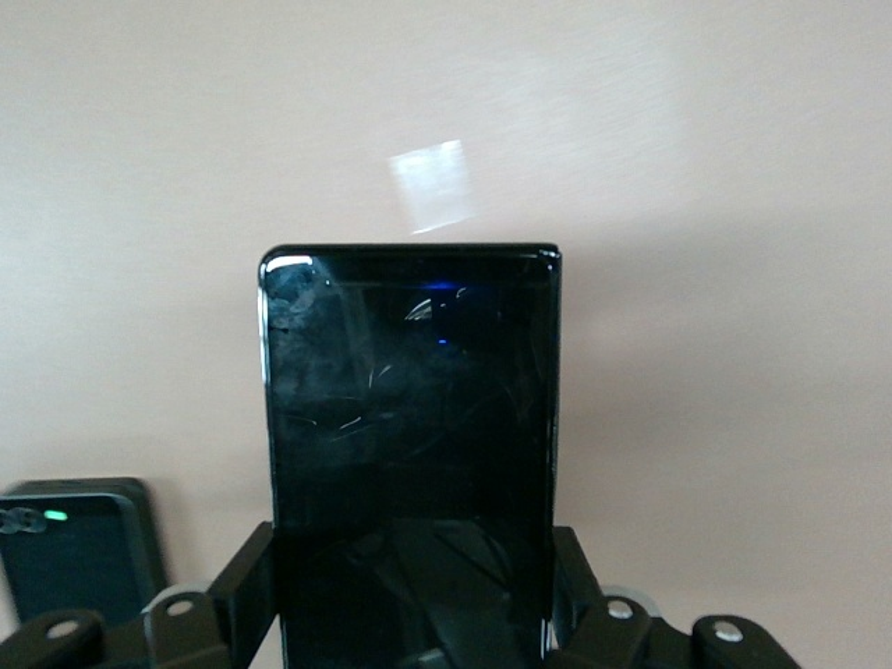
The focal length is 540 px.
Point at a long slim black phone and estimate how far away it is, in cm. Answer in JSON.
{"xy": [410, 356], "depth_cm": 12.3}
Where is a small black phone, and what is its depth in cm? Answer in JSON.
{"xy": [78, 537], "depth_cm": 24.5}
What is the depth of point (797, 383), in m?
0.212
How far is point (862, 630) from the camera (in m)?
0.235
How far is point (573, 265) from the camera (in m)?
0.209
